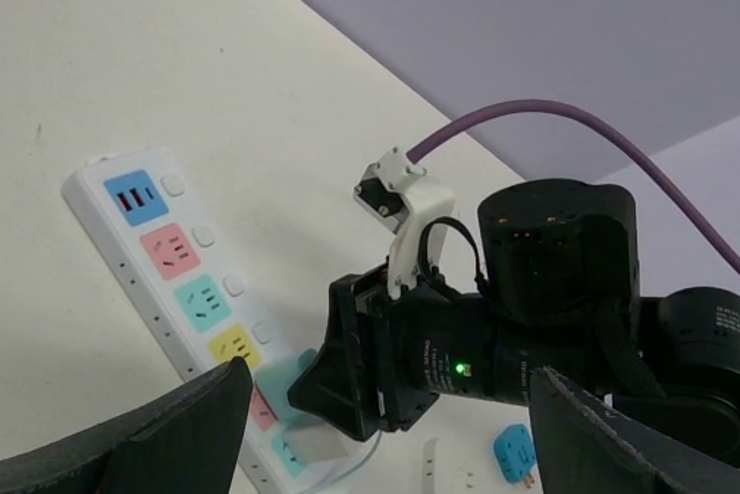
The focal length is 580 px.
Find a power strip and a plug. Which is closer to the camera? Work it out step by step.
Power strip: pixel (137, 203), depth ≈ 38.5 cm
Plug: pixel (516, 452), depth ≈ 68.4 cm
Depths: 38.5 < 68.4
Answer: power strip
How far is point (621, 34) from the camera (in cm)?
70.9
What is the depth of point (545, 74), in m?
0.764
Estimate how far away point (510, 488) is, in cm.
67.9
